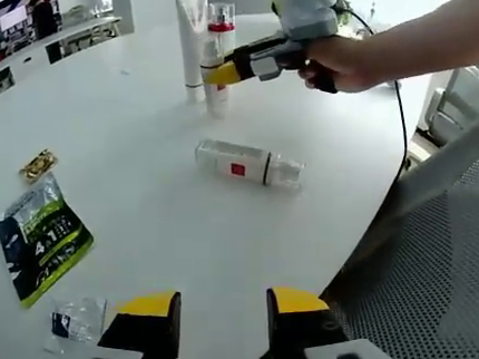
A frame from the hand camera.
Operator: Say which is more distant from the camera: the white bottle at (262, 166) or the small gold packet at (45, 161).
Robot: The small gold packet
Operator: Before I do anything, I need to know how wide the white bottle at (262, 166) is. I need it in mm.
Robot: Around 35 millimetres
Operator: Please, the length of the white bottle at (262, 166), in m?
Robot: Around 0.118 metres
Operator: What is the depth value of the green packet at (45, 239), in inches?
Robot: Around 8.0 inches
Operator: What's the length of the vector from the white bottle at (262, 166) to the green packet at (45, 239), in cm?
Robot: Around 25.5 centimetres
